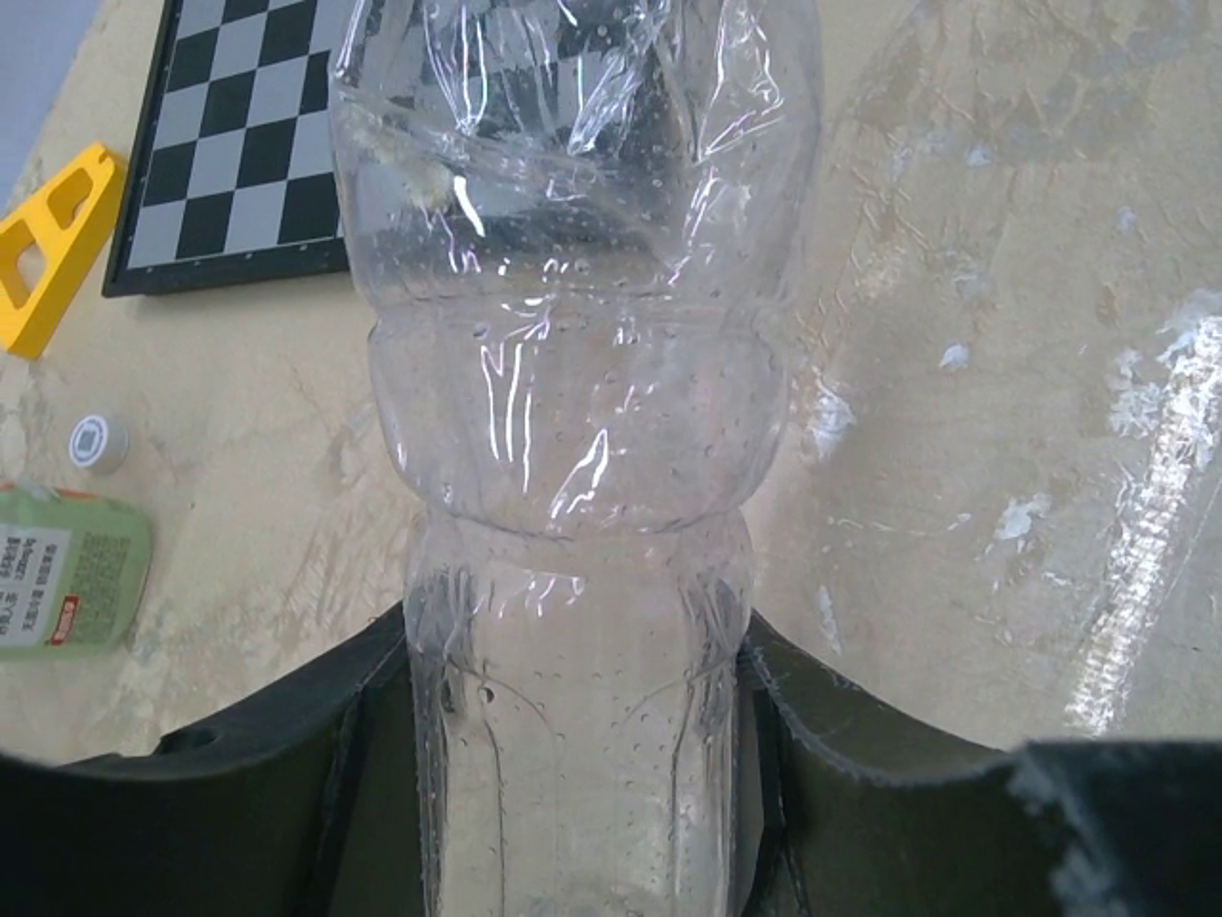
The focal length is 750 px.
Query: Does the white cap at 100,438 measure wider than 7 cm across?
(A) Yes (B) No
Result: (B) No
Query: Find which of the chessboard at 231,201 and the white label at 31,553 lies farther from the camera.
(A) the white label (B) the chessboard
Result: (B) the chessboard
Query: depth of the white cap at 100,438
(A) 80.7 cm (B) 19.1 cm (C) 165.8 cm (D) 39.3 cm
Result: (D) 39.3 cm
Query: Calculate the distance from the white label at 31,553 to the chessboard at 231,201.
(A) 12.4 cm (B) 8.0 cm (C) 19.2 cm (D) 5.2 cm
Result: (C) 19.2 cm
